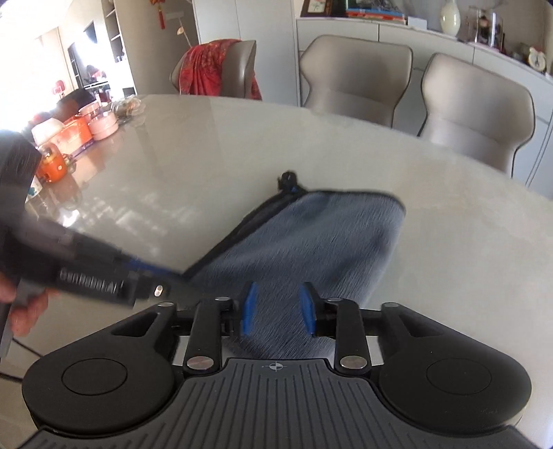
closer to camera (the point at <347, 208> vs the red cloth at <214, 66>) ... The point at <347, 208>.
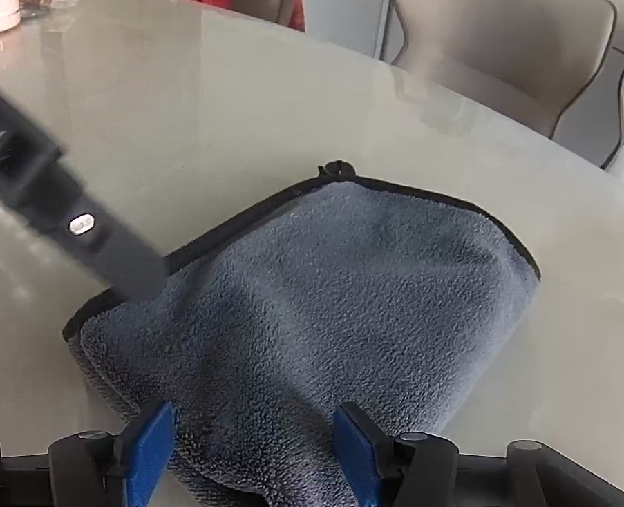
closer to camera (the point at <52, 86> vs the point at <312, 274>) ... The point at <312, 274>.
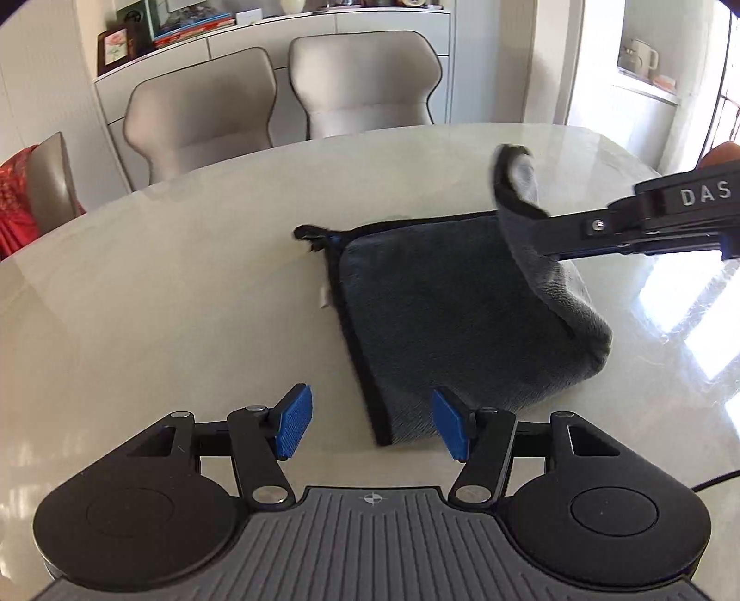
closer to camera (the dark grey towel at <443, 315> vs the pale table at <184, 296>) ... The dark grey towel.
